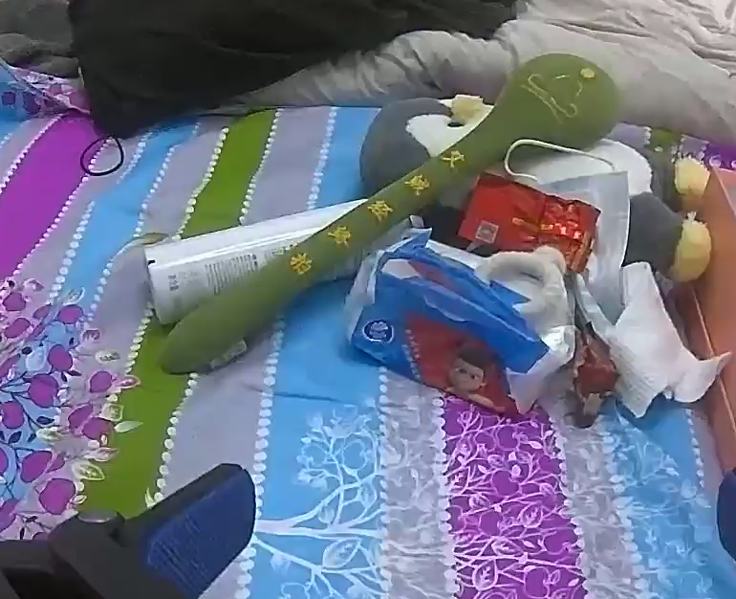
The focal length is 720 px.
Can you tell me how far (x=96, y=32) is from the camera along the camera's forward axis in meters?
0.742

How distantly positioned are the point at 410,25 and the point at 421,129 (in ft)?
0.842

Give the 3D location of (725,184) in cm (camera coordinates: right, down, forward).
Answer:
(31.2, -10.4, 57.1)

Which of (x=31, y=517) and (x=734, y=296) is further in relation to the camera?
(x=734, y=296)

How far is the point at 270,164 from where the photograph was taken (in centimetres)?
70.1

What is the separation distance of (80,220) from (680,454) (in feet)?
1.750

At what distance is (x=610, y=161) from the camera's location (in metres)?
0.583

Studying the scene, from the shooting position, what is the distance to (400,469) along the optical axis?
0.452 metres

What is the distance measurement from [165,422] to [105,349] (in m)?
0.093

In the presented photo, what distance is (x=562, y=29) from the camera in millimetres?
852

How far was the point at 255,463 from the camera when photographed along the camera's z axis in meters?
0.441

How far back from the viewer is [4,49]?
0.819 meters

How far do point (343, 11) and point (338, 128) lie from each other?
13.1cm

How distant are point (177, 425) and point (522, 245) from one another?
11.29 inches

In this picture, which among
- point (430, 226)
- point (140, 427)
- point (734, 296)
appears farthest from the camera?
point (430, 226)

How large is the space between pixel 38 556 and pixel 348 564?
0.326 meters

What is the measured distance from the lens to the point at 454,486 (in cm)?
44.3

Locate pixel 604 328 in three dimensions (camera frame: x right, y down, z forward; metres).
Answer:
(0.174, 0.021, 0.508)

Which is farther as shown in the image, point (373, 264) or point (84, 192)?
point (84, 192)

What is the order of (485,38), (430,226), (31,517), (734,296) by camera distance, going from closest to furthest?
1. (31,517)
2. (734,296)
3. (430,226)
4. (485,38)

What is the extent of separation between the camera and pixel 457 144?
22.46 inches

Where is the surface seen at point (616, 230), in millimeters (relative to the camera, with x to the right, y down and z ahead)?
(188, -54, 521)

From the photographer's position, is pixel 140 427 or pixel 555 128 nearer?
pixel 140 427
